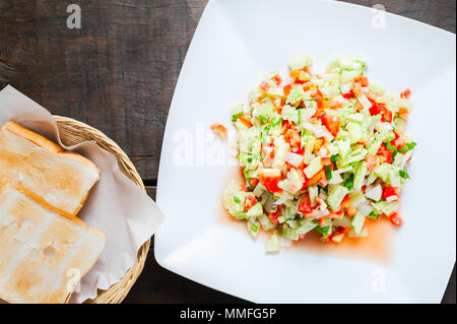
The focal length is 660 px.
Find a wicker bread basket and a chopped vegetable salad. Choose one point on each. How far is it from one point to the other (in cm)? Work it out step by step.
Wicker bread basket: at (127, 167), depth ≈ 65.9 cm
Chopped vegetable salad: at (320, 154), depth ≈ 64.1 cm
Offset in the image plane ≈ 19.2 cm
Depth offset = 65.9 - 64.1 = 1.8 cm
Total distance = √(offset in the image plane² + depth offset²) = √(19.2² + 1.8²) = 19.3 cm
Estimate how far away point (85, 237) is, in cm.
65.8
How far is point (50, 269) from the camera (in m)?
0.66
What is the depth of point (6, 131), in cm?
64.9
